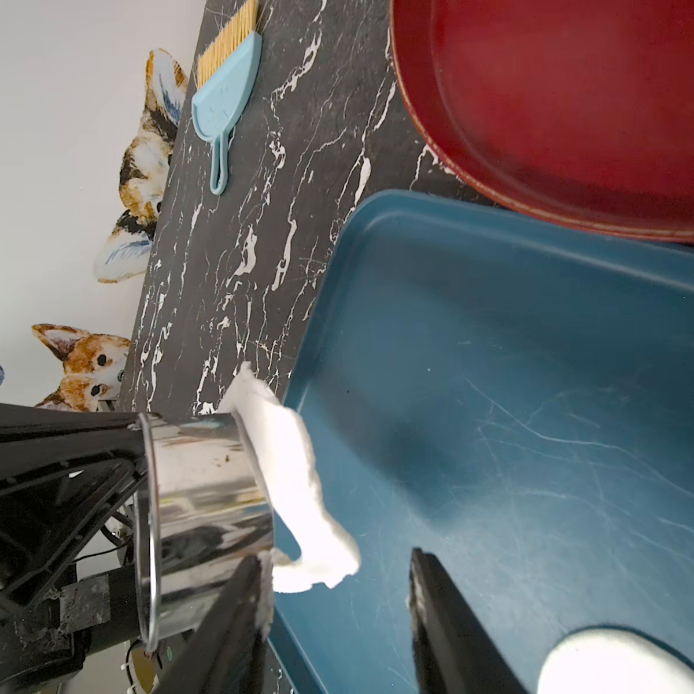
Question: The blue tray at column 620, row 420 right of the gripper?
Answer: Yes

Question: Find the gripper-frame vertical offset from the pointing axis to the blue tray. Answer in a sentence.
Answer: To line the gripper up with the blue tray in its own frame, it must move 0.4 cm up.

Question: What is the depth gap between the gripper fingertips and the blue tray, along the approach direction only? Answer in a sentence.
Answer: The along-axis distance from the fingertips to the blue tray works out to 5.4 cm.

